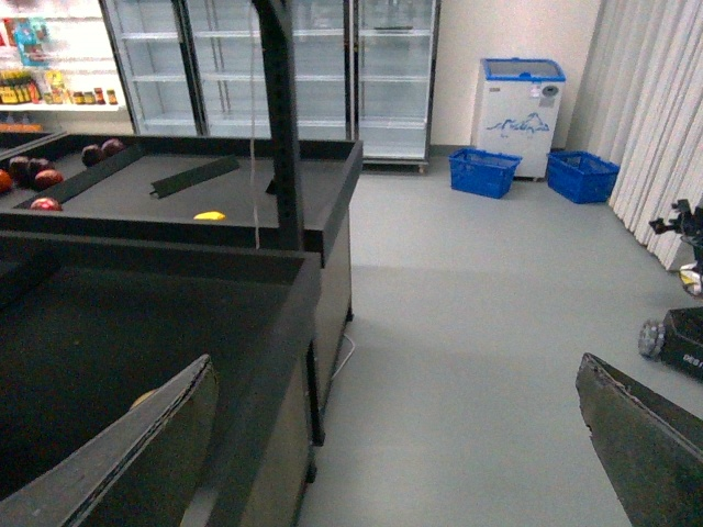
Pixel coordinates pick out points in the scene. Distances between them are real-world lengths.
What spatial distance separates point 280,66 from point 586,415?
2.755ft

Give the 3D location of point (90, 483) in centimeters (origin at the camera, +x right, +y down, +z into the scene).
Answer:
(-3.8, 3.2, 6.3)

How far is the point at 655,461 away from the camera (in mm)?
77

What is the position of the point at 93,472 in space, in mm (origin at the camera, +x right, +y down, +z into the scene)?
(-38, 30, 65)

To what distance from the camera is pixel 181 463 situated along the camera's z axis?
3.45 inches

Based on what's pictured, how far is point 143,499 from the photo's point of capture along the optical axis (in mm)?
74

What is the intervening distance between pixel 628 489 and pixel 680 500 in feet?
0.04

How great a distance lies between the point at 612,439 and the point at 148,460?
3.49 inches

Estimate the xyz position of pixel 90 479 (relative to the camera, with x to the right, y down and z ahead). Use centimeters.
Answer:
(-3.8, 3.1, 6.4)

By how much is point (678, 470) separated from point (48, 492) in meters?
0.10

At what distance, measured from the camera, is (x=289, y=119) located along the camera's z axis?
0.85m

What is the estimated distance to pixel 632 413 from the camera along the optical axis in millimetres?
81

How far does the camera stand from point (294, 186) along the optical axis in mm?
900

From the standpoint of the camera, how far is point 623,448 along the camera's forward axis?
84mm

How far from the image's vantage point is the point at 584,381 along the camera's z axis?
0.10 meters

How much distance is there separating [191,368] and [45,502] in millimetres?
35

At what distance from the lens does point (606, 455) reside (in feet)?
0.29
